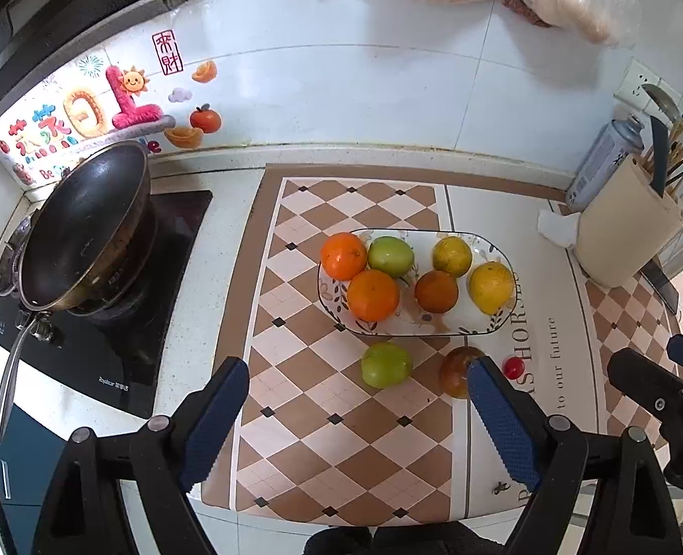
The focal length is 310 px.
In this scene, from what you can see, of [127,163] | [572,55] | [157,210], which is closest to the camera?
[572,55]

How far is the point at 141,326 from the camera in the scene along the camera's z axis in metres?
0.393

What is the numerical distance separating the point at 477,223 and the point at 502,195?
10.1cm

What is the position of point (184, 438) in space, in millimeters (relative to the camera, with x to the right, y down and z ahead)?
(-43, 43, 66)

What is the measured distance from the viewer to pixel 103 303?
0.350 meters

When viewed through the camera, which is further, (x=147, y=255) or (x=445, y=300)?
(x=147, y=255)

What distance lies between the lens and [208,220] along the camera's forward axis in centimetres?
48.7

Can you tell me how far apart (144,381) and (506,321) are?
524 millimetres

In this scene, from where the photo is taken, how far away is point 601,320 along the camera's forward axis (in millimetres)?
373

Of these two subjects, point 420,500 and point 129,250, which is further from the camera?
point 129,250

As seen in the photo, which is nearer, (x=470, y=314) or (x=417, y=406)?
(x=417, y=406)

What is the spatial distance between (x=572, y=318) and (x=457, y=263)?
0.230 m

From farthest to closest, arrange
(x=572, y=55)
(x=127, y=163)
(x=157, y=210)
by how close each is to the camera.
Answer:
(x=157, y=210) > (x=127, y=163) > (x=572, y=55)

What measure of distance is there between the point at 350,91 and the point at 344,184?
16.3cm

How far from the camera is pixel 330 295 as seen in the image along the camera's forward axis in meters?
0.394

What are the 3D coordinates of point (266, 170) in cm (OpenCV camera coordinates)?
(-14.2, -19.9, 53.7)

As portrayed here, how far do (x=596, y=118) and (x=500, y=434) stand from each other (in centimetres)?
58.7

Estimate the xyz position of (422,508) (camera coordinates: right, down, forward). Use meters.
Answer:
(0.093, 0.276, 0.280)

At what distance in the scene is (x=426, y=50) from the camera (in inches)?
13.01

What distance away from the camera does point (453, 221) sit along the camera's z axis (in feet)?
1.543

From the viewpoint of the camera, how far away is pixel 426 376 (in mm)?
360

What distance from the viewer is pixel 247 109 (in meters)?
0.441

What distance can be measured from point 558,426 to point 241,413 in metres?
0.360
